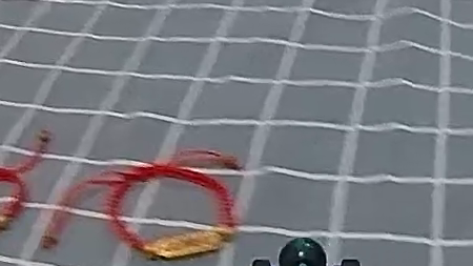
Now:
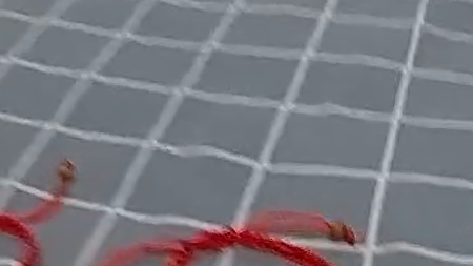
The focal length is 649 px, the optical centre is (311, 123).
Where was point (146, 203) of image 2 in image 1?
[101, 153]
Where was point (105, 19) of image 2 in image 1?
[70, 23]
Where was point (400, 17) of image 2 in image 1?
[294, 3]
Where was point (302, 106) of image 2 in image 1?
[212, 78]
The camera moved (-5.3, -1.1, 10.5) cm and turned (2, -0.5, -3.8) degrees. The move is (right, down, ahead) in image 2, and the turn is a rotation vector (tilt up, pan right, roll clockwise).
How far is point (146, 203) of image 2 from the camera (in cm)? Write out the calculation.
In image 1: (101, 153)
Lens distortion: too large to triangulate
Depth ≈ 25.0 cm
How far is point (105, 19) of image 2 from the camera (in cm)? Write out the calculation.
In image 1: (70, 23)
Lens distortion: too large to triangulate
Depth ≈ 34.6 cm
